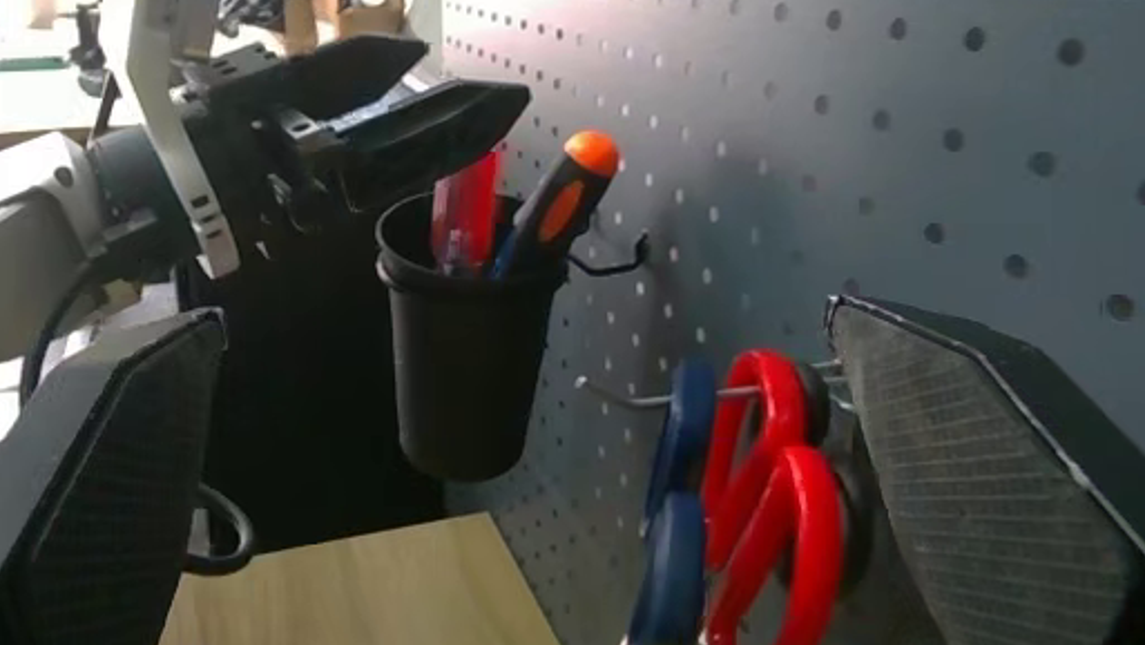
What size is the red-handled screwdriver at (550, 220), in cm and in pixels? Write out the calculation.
Real span: about 7.0 cm
Opposite edges: (514, 274), (609, 137)
Span in the image = sqrt((609 - 514)^2 + (274 - 137)^2) = 167 px
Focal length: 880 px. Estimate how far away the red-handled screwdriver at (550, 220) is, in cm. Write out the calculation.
Distance from the camera = focal length * real span / span in the image = 880 * 7.0 / 167 = 36.9 cm
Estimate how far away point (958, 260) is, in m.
0.215
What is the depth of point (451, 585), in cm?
58.0
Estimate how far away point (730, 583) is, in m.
0.242
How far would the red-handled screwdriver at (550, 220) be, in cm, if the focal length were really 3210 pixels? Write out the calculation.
Distance from the camera = focal length * real span / span in the image = 3210 * 7.0 / 167 = 134.6 cm
